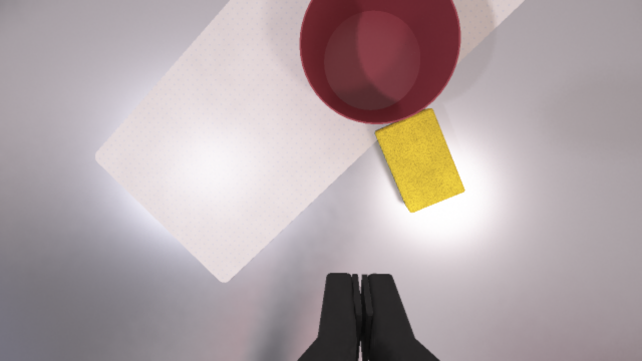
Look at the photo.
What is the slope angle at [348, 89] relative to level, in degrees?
about 0°

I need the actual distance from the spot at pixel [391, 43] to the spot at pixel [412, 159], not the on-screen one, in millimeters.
about 138 millimetres

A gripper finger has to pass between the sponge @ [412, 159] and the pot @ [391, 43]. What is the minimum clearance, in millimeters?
about 11 millimetres

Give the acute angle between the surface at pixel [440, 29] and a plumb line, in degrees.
about 7°

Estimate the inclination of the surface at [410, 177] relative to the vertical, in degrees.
about 90°

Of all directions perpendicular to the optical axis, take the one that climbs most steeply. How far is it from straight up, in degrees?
about 80°

